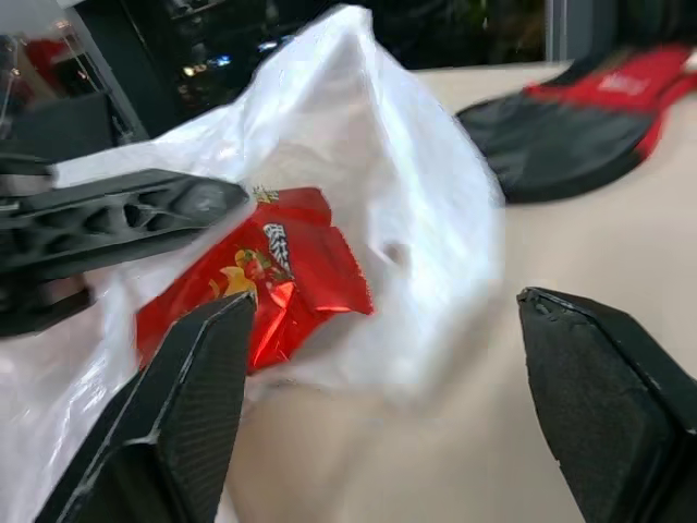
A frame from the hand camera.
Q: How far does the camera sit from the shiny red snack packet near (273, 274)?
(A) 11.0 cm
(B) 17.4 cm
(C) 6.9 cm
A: (B)
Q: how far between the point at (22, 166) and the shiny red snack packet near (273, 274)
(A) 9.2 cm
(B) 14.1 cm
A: (A)
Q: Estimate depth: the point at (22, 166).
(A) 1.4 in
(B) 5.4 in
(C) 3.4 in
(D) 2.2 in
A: (B)
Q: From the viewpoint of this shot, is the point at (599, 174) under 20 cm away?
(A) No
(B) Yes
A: (A)
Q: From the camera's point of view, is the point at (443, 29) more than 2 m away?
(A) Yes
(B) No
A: (B)
